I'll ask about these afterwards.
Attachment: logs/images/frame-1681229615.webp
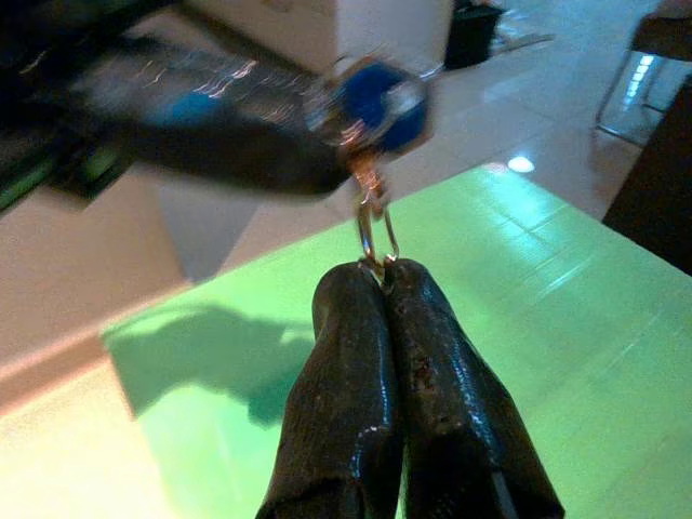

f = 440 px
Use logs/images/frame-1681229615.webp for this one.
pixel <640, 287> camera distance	38.4 cm
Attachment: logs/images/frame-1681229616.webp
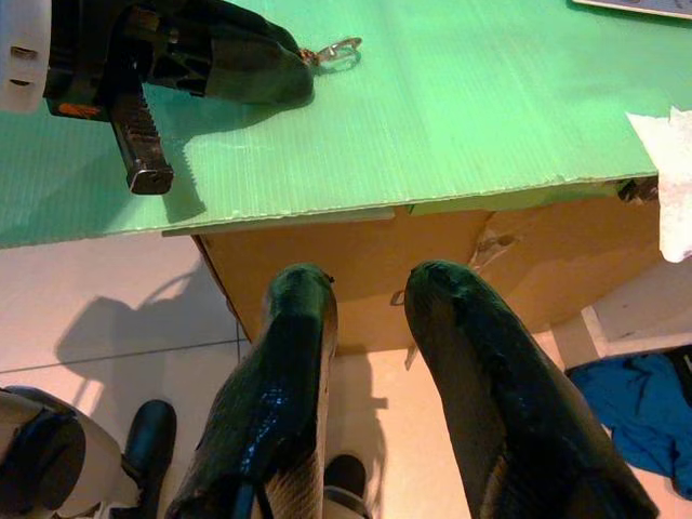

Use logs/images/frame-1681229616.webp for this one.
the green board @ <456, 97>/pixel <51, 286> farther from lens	Pixel <51, 286>
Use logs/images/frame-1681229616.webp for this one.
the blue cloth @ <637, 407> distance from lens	65.1 cm
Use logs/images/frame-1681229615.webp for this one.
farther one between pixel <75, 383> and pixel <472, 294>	Pixel <75, 383>
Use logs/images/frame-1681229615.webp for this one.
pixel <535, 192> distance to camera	48.1 cm
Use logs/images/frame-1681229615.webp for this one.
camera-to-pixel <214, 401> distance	29.5 cm
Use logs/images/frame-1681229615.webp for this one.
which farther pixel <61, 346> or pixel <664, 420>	Pixel <61, 346>
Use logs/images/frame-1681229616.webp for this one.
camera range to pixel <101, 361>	69.5 cm
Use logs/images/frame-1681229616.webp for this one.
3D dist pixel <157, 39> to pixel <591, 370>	75.0 cm
